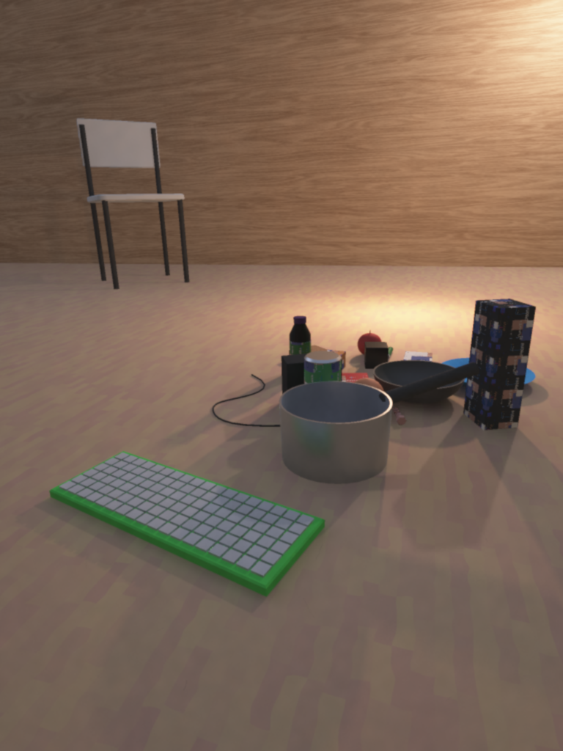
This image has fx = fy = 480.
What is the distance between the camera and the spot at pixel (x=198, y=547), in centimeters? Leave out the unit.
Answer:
53.3
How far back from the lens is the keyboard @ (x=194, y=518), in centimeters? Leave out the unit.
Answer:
58.3
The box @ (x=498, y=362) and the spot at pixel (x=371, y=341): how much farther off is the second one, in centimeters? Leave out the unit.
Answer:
43.7
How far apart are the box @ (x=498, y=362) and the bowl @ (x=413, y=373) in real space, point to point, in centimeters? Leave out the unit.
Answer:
26.7
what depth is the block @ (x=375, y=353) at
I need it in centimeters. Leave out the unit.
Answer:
114.4
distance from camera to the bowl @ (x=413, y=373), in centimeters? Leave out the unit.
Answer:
104.7
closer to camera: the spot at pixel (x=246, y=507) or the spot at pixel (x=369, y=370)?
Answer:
spot at pixel (x=246, y=507)
